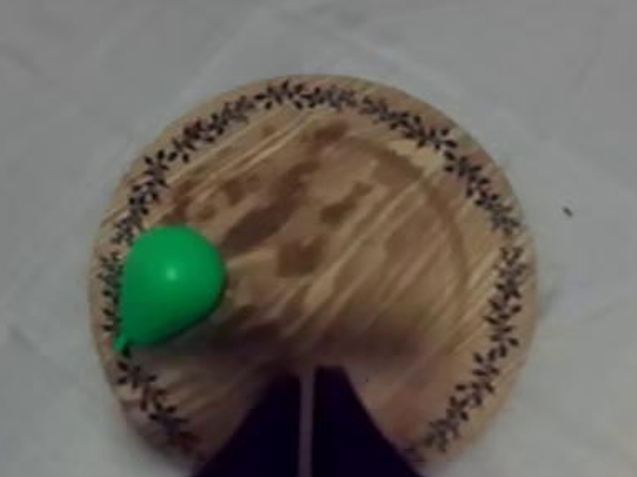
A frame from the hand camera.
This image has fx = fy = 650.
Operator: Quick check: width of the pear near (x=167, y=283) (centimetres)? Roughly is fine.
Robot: ~7 cm
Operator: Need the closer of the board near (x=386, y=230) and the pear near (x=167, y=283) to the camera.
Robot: the pear
